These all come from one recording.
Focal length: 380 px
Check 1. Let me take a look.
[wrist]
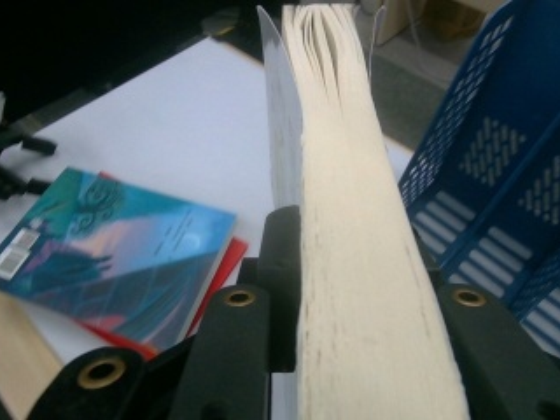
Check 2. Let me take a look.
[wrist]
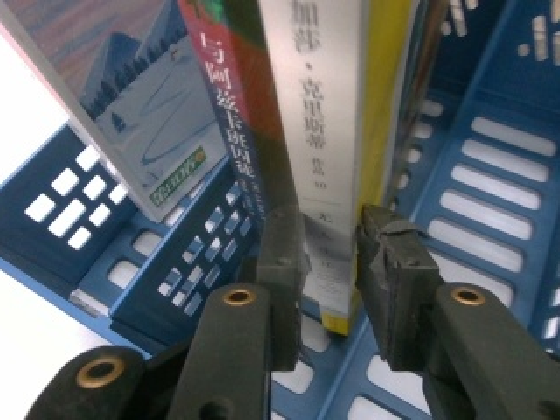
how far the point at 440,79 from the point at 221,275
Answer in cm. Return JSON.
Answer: {"answer_cm": 21.2}
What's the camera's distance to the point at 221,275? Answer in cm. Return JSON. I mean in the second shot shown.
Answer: {"answer_cm": 21.7}
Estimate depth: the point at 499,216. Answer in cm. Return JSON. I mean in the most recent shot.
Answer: {"answer_cm": 23.9}
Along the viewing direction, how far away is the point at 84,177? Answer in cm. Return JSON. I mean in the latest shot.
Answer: {"answer_cm": 20.9}
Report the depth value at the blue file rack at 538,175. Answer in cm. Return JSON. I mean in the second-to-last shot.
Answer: {"answer_cm": 40.8}
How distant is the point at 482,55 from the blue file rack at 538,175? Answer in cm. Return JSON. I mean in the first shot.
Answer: {"answer_cm": 16.9}
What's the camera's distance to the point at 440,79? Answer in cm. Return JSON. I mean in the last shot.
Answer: {"answer_cm": 27.8}
